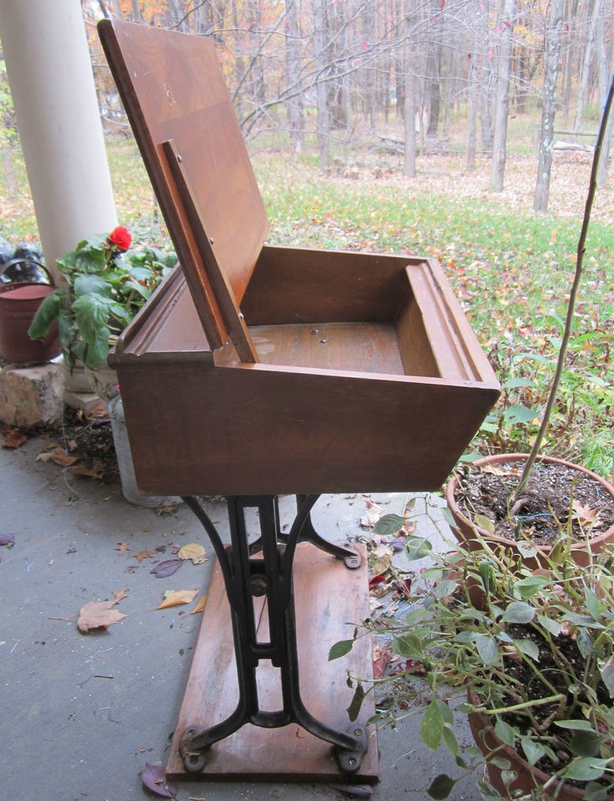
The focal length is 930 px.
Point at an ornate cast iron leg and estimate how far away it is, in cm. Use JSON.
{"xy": [279, 625], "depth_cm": 143.5}
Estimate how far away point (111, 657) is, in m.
1.795
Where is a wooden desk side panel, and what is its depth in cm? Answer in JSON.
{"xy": [295, 428], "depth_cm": 117.7}
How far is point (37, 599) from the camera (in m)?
1.965
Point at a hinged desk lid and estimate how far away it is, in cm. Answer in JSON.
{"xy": [193, 165], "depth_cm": 119.5}
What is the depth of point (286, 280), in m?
1.601
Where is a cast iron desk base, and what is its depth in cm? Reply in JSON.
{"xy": [274, 656], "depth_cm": 145.4}
